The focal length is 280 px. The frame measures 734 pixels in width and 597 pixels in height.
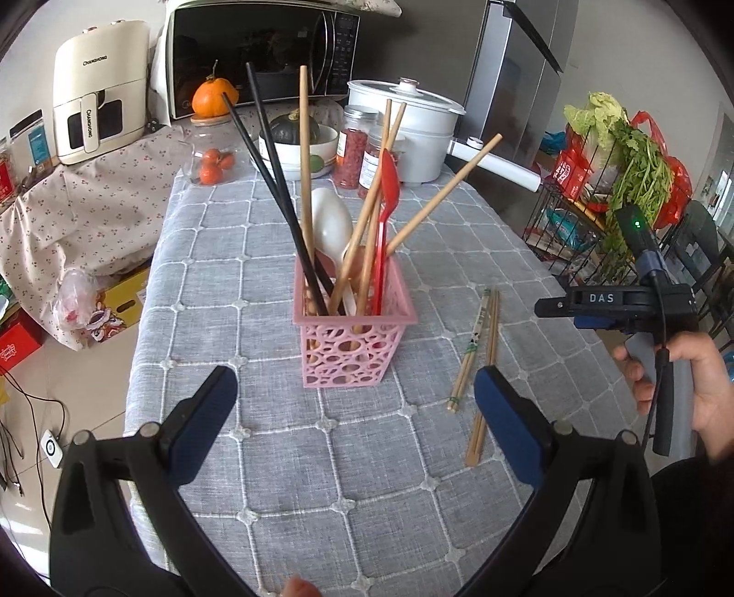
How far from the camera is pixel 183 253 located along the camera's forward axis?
31.0cm

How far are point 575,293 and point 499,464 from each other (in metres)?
0.157

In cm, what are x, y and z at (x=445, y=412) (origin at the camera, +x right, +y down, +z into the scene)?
(8.1, 11.0, 22.5)

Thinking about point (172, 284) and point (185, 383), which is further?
point (172, 284)

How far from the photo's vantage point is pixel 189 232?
337 millimetres

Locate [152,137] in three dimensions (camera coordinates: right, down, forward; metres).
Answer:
(-0.418, -0.313, 0.405)

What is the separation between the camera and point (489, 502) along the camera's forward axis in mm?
163

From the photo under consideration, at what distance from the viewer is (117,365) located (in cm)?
46.7

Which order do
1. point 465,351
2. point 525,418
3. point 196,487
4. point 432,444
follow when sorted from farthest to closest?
point 465,351 > point 432,444 > point 196,487 > point 525,418

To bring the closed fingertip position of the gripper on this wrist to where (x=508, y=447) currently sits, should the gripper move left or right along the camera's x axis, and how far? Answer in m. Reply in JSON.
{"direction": "right", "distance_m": 0.050}

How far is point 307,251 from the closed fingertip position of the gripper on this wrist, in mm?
83

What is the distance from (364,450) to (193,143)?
1.620 ft

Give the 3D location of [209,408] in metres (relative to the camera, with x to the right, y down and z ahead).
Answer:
(-0.049, 0.040, 0.080)

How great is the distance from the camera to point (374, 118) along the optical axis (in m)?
0.389

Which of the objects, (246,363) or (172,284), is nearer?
(246,363)

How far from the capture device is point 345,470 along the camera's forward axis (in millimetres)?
182

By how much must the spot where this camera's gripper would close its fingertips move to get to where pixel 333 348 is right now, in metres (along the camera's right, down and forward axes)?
(-0.014, 0.005, 0.056)

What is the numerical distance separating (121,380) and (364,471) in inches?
23.61

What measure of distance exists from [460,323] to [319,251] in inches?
7.34

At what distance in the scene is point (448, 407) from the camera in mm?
224

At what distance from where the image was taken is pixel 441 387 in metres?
0.243

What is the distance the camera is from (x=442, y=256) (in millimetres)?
380

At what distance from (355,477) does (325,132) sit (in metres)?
0.541

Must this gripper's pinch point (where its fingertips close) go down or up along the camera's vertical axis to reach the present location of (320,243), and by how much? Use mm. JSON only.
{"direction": "up", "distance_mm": 68}

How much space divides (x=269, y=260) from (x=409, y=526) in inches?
12.16

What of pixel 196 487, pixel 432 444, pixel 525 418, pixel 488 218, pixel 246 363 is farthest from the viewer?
pixel 488 218

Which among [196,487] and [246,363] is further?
[246,363]
